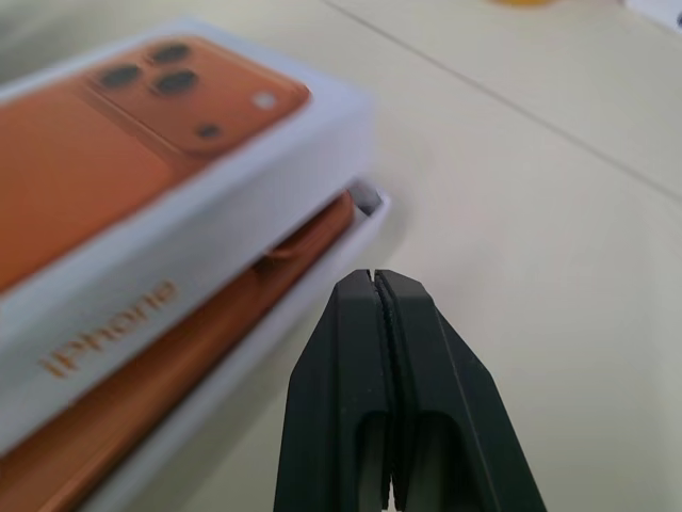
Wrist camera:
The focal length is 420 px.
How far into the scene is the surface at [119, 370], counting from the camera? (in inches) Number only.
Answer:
4.1
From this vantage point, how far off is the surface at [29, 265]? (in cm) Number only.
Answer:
8.9
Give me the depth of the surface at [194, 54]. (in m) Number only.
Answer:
0.142
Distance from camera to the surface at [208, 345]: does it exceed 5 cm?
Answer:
yep
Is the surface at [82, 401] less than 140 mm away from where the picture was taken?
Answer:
yep
